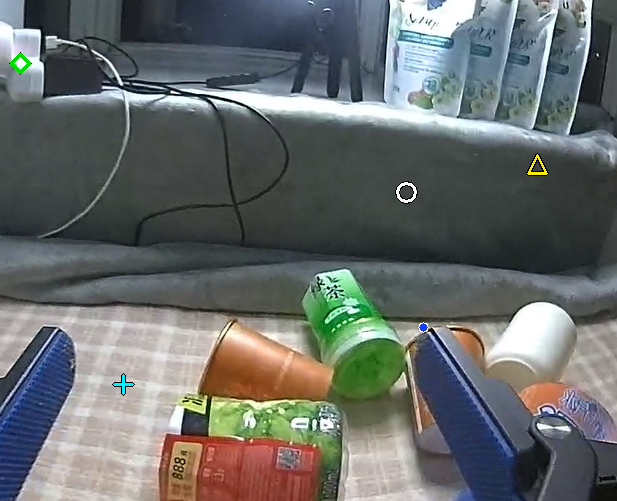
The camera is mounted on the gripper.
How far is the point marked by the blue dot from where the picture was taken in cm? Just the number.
47.9

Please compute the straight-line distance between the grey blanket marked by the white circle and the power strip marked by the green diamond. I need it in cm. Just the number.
40.9

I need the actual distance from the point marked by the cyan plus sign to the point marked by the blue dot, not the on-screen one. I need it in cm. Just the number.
30.1

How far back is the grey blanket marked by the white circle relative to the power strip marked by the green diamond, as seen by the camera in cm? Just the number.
12.3

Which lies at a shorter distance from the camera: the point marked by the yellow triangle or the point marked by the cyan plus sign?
point marked by the cyan plus sign

